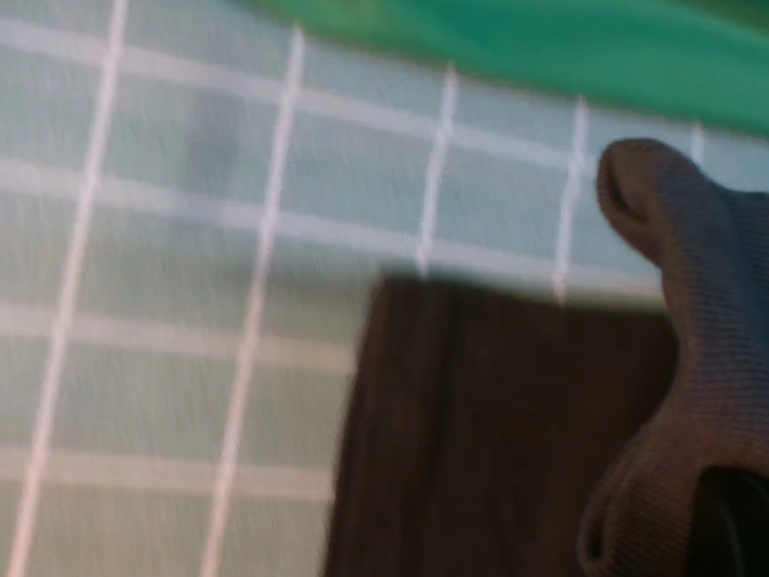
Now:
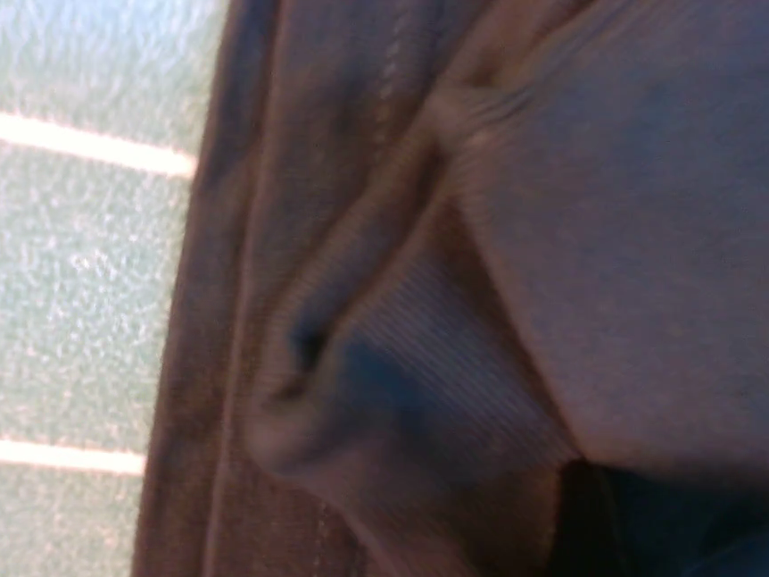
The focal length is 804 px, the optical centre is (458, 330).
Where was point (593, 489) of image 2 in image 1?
on the gripper
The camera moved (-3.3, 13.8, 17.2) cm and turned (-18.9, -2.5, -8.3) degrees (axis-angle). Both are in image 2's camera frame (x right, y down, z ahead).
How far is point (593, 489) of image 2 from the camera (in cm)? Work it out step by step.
Same point in image 1: it moves with the camera, so can't triangulate
Depth by eye ≈ 10.6 cm
